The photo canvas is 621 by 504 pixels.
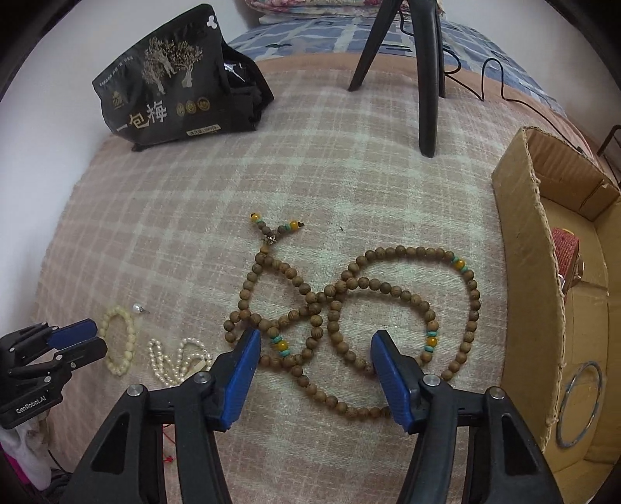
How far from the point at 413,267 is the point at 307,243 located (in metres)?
0.068

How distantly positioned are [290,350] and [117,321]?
16.5 centimetres

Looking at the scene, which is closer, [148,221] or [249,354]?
[249,354]

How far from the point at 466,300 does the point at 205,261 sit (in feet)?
0.577

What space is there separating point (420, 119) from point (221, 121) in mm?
190

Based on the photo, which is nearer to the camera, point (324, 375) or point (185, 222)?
point (324, 375)

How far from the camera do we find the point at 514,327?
9.9cm

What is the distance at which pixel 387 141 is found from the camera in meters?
0.177

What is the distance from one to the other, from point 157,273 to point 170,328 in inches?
1.97

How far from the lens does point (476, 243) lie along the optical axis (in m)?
0.133

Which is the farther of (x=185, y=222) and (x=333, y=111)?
(x=333, y=111)

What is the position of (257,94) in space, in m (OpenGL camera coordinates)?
(-0.058, 0.184, -0.196)

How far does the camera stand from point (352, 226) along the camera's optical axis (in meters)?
0.152

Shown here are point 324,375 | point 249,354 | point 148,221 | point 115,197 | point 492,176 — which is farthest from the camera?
point 115,197

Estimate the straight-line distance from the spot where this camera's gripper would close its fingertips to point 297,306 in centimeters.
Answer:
2.0

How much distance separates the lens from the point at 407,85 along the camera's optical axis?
211 millimetres

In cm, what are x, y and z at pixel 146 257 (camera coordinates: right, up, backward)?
(-14.6, 1.1, -17.3)

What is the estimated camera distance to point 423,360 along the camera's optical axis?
11.3 centimetres

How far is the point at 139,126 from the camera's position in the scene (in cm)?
20.9

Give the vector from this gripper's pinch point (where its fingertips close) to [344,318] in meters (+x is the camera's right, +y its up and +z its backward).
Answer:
(0.017, 0.009, -0.003)

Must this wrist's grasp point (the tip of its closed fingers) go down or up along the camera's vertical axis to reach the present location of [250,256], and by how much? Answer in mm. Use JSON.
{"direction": "up", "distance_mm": 45}

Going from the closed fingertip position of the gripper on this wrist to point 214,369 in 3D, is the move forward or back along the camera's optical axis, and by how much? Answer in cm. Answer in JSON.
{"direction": "back", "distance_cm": 4.8}

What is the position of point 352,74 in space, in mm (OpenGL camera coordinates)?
(53, 255, -231)

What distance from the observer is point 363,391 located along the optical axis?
0.115 metres

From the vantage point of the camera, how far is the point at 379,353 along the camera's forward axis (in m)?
0.101

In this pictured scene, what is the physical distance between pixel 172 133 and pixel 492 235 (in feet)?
1.105

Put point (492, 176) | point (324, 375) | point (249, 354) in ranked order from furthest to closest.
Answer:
point (492, 176)
point (324, 375)
point (249, 354)
